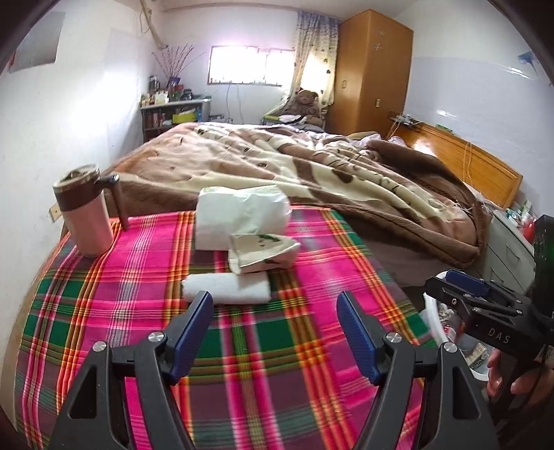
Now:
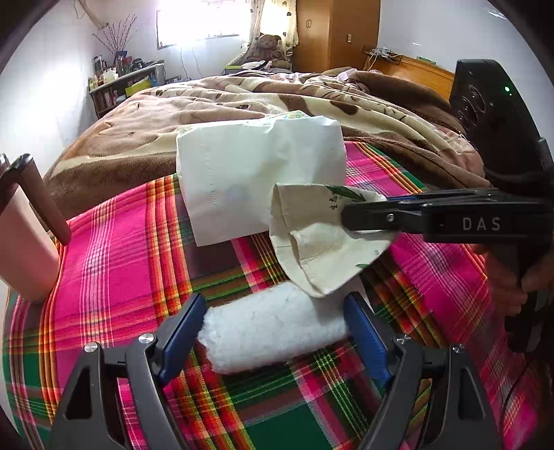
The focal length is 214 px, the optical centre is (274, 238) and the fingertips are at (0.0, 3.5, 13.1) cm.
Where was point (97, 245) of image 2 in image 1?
[143, 238]
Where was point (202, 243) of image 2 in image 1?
[198, 248]
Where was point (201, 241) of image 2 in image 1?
[198, 247]
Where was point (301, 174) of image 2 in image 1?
[254, 226]
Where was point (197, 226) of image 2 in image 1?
[197, 240]
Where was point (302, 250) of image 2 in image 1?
[241, 263]
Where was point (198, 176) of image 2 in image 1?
[203, 216]
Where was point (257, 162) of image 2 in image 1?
[234, 216]
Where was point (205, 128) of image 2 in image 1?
[214, 193]
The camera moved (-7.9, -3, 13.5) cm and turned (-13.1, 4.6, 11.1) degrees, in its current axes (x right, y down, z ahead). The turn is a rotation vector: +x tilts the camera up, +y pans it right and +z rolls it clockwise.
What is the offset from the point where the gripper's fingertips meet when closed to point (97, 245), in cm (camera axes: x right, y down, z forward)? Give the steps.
In image 1: (143, 238)
Lens distortion: too large to triangulate
Depth ≈ 14.6 cm
Right of the camera ≈ -16.1 cm
Down from the camera ≈ 0.6 cm
From the fingertips = (right, down, depth) - fingertips = (-16.1, 0.6, 14.6) - (0.0, 3.5, 13.1) = (-16.1, -2.9, 1.5) cm
Would the fingertips close on that exact spot? no
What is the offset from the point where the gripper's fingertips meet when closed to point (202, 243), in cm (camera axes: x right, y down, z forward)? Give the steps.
In image 1: (198, 248)
Lens distortion: too large to triangulate
Depth ≈ 13.1 cm
Right of the camera ≈ -4.6 cm
Down from the camera ≈ 0.3 cm
From the fingertips = (right, down, depth) - fingertips = (-4.6, 0.3, 13.1) - (0.0, 3.5, 13.1) = (-4.6, -3.2, 0.0) cm
Would the fingertips close on that exact spot? no
